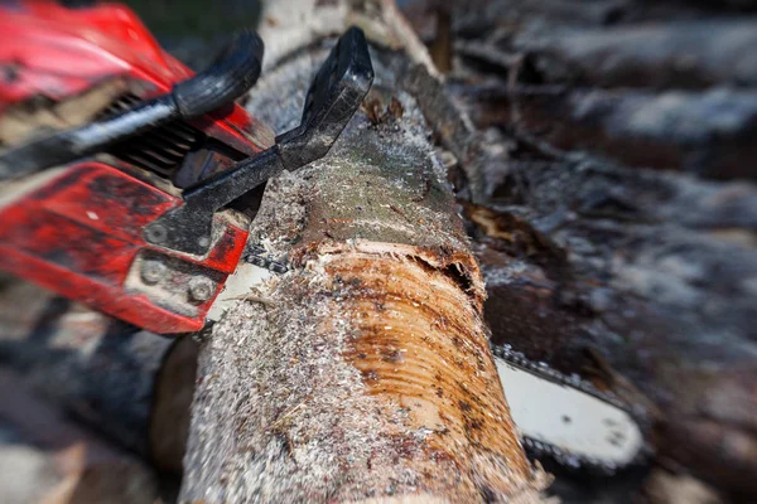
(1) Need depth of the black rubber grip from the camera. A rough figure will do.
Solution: ~398 mm
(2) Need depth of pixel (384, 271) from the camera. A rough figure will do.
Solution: ~447 mm
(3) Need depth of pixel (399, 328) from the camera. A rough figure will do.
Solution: ~418 mm
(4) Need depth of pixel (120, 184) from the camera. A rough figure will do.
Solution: ~363 mm
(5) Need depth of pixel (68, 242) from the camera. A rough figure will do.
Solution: ~346 mm
